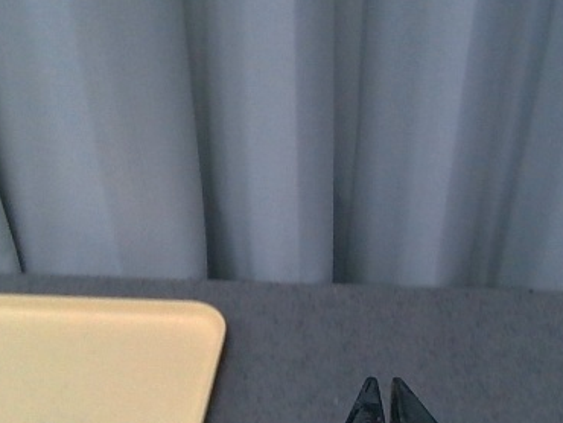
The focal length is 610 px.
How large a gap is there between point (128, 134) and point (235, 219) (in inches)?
4.57

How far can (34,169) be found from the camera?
0.496m

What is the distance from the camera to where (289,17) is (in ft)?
1.374

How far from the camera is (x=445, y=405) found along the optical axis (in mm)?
390

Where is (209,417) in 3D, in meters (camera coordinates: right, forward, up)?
(-0.047, 0.389, -0.134)

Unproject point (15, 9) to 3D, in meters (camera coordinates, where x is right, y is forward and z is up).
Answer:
(-0.180, 0.432, 0.136)

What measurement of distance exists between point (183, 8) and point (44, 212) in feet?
0.666

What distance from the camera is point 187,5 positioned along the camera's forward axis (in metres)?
0.452

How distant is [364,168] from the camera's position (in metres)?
0.506

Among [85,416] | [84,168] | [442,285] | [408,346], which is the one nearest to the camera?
[85,416]

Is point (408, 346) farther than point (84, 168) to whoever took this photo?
No

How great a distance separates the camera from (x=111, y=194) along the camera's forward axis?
0.487 meters

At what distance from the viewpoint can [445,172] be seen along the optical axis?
46.7cm

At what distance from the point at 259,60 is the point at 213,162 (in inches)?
4.10

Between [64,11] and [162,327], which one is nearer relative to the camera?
[64,11]

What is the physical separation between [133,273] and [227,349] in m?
0.128

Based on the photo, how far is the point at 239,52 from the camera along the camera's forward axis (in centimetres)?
44.5

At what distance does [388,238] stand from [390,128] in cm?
9.9

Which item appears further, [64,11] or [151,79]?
[151,79]

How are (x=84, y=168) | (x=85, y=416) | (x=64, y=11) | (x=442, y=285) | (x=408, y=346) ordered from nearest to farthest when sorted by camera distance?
1. (x=85, y=416)
2. (x=64, y=11)
3. (x=408, y=346)
4. (x=84, y=168)
5. (x=442, y=285)

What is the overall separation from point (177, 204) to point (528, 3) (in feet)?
1.001

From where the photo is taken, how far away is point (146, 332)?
1.511 ft

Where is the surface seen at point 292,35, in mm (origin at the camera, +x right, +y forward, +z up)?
(8, 424, 119)
